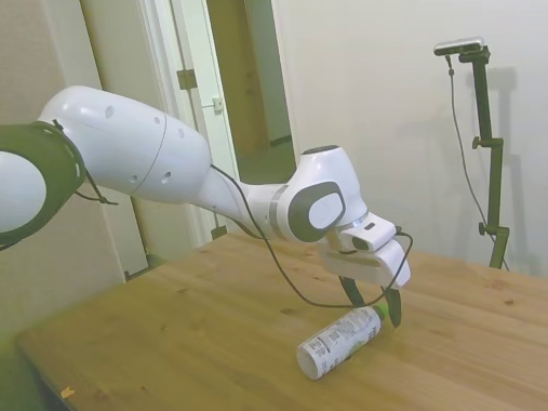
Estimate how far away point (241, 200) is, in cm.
69.6
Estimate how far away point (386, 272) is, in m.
0.698
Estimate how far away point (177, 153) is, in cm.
49.4
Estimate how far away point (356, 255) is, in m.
0.747
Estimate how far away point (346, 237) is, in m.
0.707
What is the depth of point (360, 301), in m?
0.824
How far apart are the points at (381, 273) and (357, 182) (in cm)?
15.7
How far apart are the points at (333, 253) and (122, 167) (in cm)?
44.1
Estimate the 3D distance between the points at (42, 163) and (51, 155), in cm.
1.3
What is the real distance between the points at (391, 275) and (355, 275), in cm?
10.1
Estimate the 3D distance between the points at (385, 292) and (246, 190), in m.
0.296
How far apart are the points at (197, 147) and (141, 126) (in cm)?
7.1
